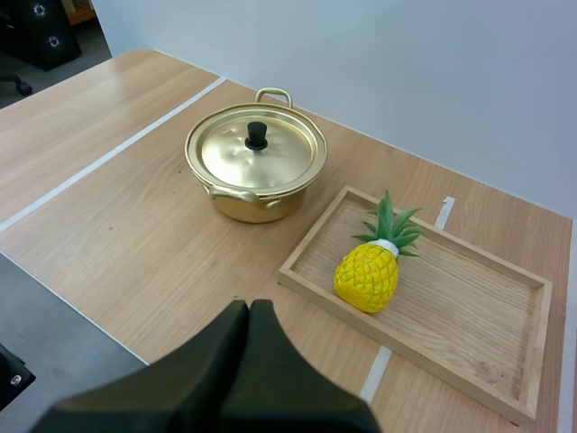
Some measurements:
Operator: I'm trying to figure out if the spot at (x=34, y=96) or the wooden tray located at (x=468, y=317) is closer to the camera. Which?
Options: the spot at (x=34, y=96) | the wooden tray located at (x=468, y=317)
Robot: the wooden tray located at (x=468, y=317)
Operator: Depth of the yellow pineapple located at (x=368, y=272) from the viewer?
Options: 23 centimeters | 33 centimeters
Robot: 33 centimeters
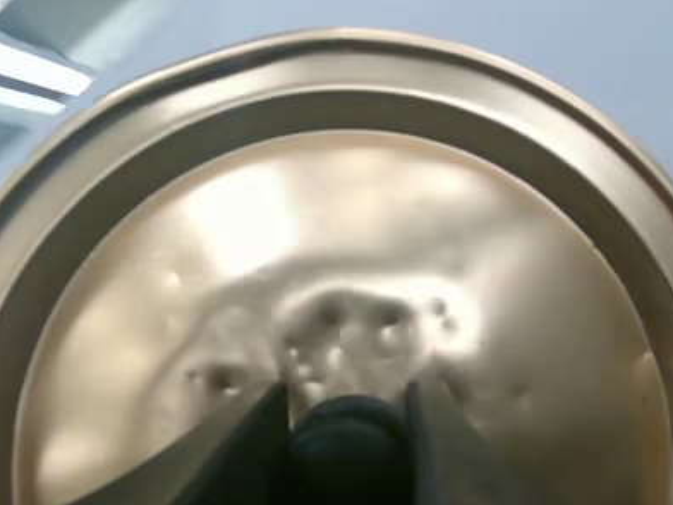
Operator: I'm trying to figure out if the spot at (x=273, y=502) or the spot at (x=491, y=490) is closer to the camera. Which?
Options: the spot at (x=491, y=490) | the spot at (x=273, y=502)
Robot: the spot at (x=491, y=490)
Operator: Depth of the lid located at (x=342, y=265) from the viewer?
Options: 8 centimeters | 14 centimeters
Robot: 14 centimeters
